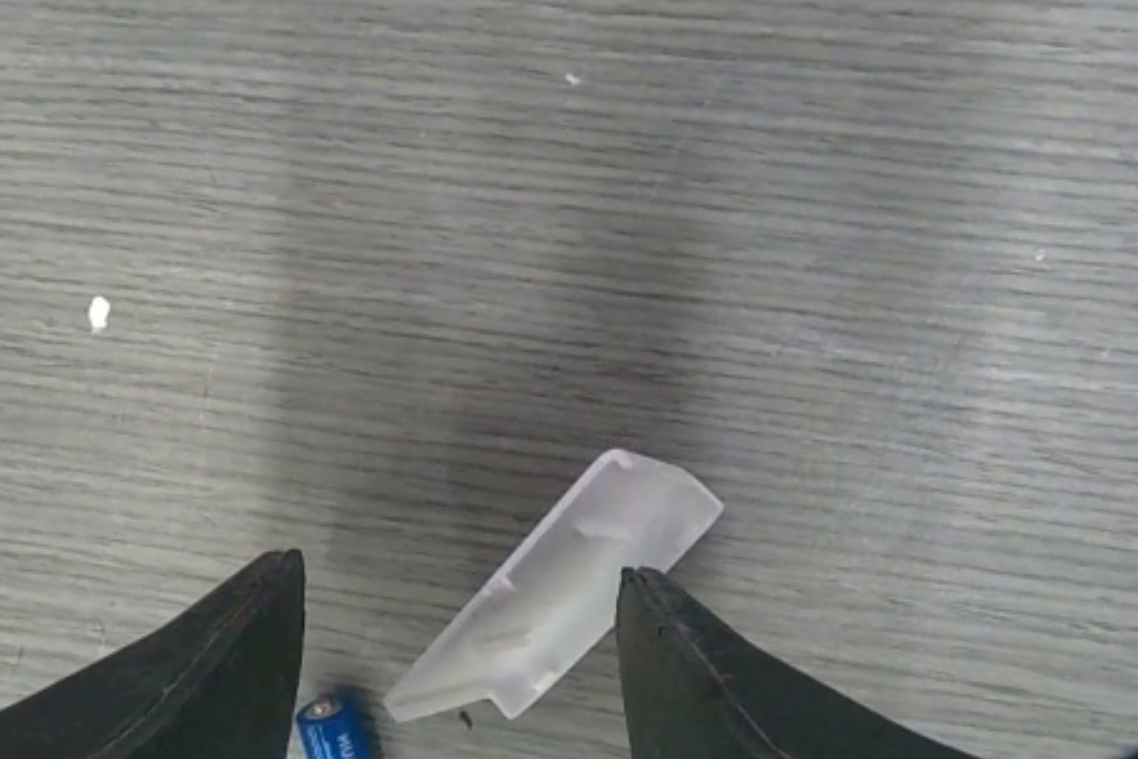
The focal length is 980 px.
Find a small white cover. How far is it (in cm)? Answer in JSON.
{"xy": [635, 510], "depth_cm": 14.9}
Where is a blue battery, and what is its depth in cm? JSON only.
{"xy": [330, 722], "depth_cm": 15.9}
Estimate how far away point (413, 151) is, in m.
0.142
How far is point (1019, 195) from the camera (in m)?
0.133
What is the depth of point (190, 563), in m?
0.164
